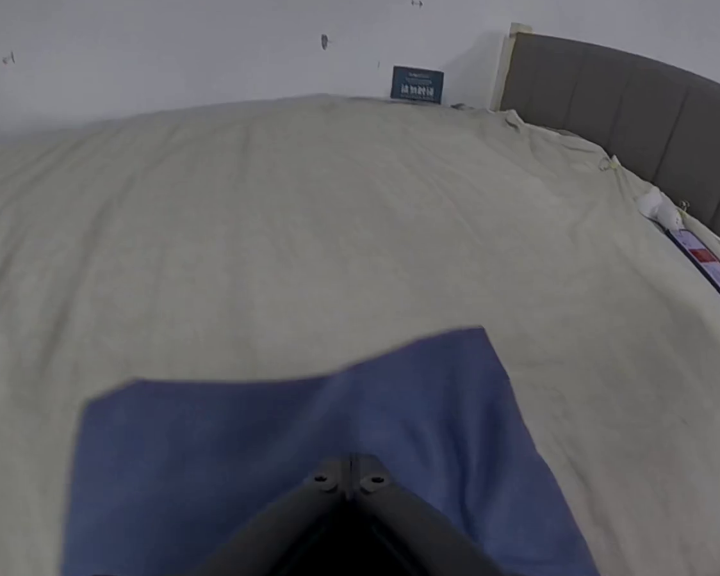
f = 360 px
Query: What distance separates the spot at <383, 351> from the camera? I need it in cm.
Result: 23 centimeters.
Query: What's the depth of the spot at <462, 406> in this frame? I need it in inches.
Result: 7 inches.
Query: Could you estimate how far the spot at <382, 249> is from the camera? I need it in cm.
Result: 32 centimeters.
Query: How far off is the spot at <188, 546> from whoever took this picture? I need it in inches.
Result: 5 inches.
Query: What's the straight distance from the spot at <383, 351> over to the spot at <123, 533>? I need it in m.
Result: 0.18 meters.
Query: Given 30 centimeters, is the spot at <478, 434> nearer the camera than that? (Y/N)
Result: Y.
